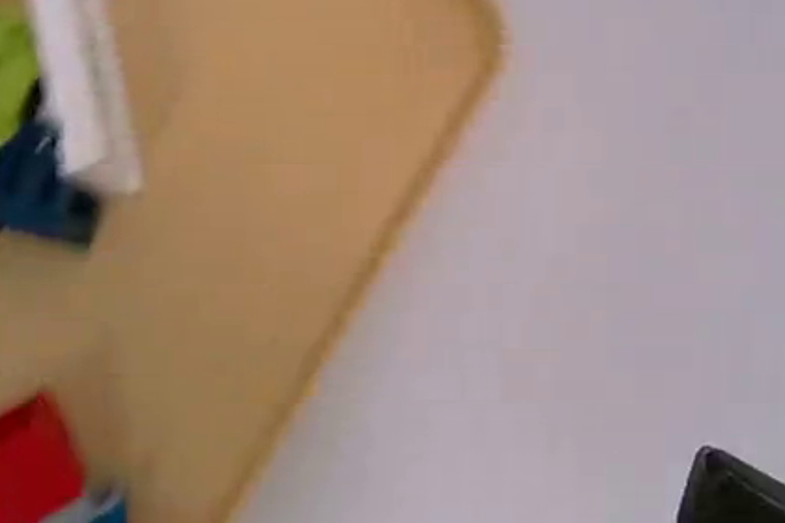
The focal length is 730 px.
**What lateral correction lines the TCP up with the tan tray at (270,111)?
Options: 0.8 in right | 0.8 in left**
0.8 in left

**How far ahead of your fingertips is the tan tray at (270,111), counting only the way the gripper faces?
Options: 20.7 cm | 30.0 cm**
20.7 cm

